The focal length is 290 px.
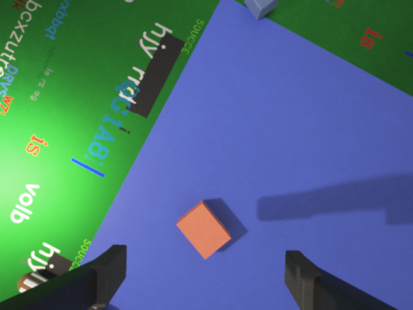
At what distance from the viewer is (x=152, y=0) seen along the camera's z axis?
235 millimetres

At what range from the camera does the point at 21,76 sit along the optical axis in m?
0.24

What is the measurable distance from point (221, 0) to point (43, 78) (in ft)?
0.51

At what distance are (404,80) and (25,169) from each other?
1.026 feet

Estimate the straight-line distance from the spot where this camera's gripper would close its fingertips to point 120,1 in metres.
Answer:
0.21

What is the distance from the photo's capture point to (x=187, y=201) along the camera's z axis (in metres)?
0.24

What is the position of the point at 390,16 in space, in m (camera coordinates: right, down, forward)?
(0.146, -0.110, 0.234)

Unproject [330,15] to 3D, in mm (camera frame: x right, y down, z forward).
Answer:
(99, -111, 235)

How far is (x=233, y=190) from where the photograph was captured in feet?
0.78

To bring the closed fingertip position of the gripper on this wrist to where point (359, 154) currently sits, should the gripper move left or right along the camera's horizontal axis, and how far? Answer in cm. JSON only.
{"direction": "right", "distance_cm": 12.3}

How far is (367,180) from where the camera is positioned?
0.24 m

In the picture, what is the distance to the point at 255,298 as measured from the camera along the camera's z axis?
23.9 cm

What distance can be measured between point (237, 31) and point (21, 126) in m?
0.19

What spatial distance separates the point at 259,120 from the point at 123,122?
11.0 cm

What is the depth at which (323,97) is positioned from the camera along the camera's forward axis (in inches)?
9.28

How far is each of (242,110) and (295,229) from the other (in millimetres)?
105

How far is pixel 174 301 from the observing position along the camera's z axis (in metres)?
0.24

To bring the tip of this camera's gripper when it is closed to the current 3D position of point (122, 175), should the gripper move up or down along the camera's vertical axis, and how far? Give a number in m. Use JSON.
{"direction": "up", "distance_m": 0.038}

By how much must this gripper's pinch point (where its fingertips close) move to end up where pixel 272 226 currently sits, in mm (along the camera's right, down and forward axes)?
(53, 3, 90)

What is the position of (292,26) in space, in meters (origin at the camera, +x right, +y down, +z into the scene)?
(0.069, -0.103, 0.235)

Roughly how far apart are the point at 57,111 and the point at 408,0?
295 mm

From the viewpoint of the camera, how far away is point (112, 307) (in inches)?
9.42
